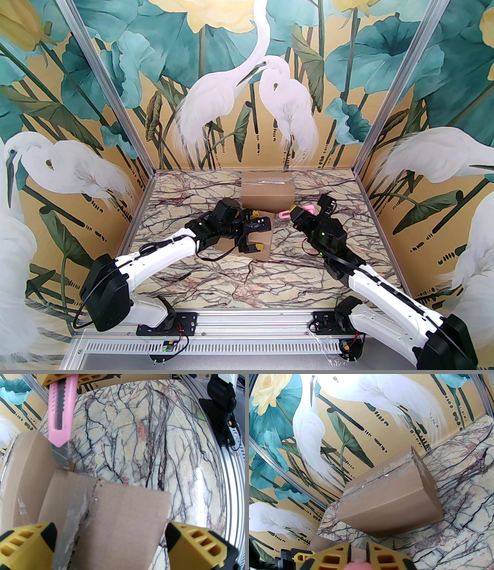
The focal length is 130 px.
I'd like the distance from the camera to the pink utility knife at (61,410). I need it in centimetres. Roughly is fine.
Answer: 10 cm
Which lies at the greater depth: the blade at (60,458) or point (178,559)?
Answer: the blade at (60,458)
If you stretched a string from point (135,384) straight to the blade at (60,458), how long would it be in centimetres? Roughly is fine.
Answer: 49 cm
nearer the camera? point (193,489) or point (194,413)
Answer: point (193,489)
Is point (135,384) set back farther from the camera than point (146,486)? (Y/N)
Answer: Y
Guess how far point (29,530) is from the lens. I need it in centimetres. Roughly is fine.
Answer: 7 cm
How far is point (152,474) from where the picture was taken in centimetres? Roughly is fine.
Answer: 28 cm
